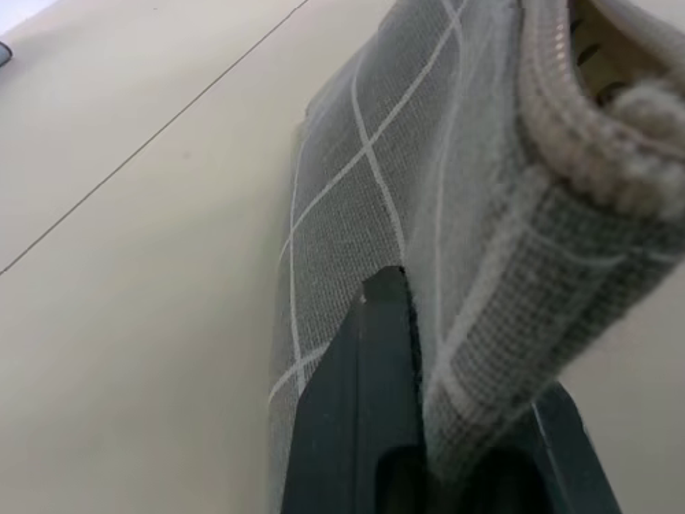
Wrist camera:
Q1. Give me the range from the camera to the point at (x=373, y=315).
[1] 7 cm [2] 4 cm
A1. [1]

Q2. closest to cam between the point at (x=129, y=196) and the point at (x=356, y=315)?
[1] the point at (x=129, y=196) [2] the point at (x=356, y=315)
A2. [2]

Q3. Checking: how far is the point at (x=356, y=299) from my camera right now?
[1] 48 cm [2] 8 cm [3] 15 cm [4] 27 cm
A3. [2]

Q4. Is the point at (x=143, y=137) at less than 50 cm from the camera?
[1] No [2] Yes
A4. [2]

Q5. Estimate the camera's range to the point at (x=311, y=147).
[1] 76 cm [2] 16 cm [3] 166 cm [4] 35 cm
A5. [2]

